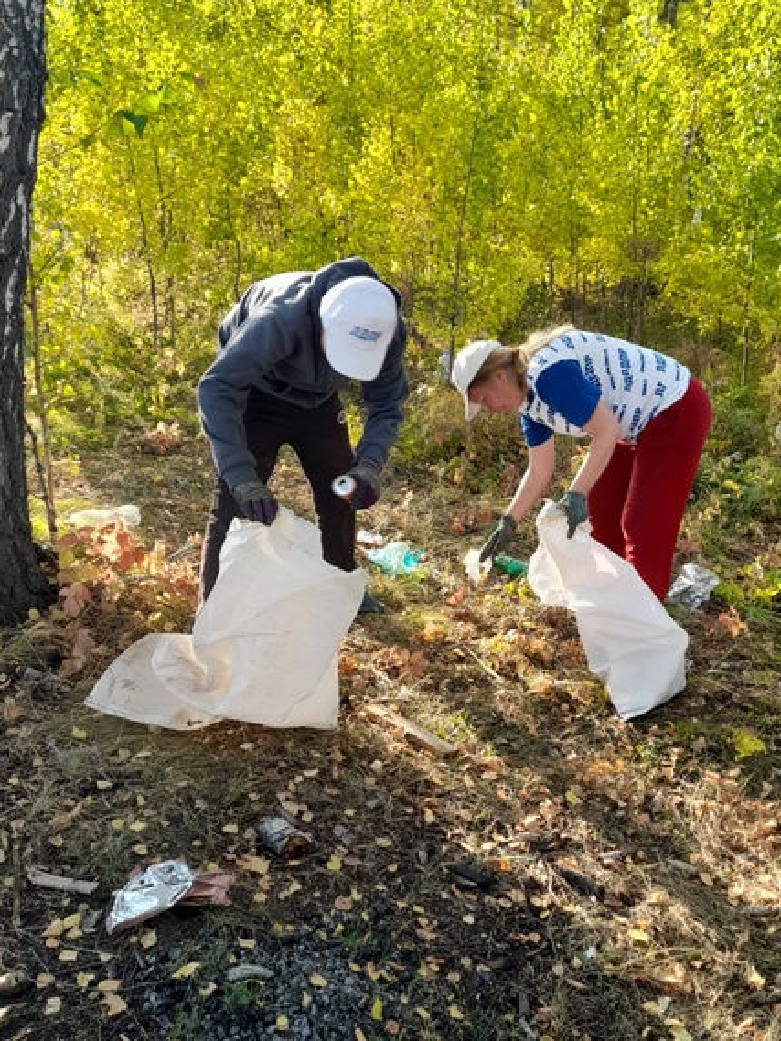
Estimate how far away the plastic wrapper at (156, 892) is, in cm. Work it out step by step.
Endpoints: (106, 927), (194, 871)
Real size ≈ 23.3 cm
Size in the image = sqrt((194 - 106)^2 + (927 - 871)^2) = 104 px
Focal length ≈ 850 px
Distance from the camera = focal length * real size / size in the image = 850 * 23.3 / 104 = 190.4 cm
